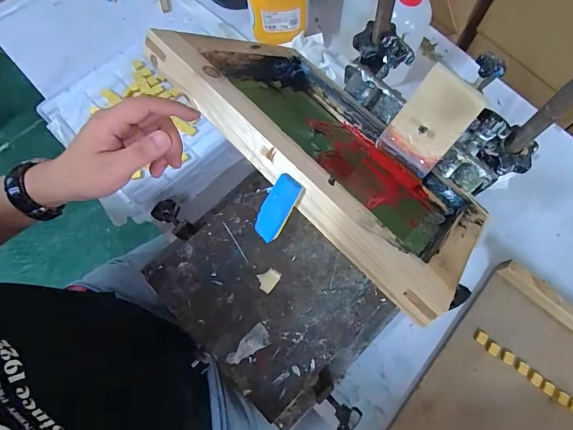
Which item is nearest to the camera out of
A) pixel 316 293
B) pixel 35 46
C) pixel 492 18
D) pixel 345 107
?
pixel 345 107

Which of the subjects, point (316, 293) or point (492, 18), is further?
point (492, 18)

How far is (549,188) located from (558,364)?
271mm

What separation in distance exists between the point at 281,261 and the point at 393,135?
0.682 ft

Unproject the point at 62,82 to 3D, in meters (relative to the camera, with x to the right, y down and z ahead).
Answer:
(-0.364, -0.217, 0.616)

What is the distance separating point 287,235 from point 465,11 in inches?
35.76

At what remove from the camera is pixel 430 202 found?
37.0 cm

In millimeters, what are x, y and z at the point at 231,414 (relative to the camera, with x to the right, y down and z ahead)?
(-78, 289, 526)

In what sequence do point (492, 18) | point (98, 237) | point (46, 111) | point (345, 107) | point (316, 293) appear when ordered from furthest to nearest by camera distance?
point (98, 237)
point (492, 18)
point (46, 111)
point (316, 293)
point (345, 107)

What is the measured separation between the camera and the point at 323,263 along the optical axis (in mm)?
457

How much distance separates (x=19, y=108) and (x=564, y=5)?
1778 millimetres

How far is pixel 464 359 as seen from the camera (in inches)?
18.44

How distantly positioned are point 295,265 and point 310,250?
0.091 ft

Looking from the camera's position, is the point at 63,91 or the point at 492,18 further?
the point at 492,18

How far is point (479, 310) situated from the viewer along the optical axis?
483 millimetres

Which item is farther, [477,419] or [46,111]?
[46,111]

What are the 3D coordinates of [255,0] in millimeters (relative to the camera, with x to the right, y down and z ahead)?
(-47, -332, 559)

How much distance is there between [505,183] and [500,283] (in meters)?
0.162

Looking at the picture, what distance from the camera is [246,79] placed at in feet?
1.208

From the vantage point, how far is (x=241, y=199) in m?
0.482

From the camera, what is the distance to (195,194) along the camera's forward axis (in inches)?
22.23

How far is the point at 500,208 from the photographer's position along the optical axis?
53.4 cm

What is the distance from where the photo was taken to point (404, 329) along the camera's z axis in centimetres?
48.9
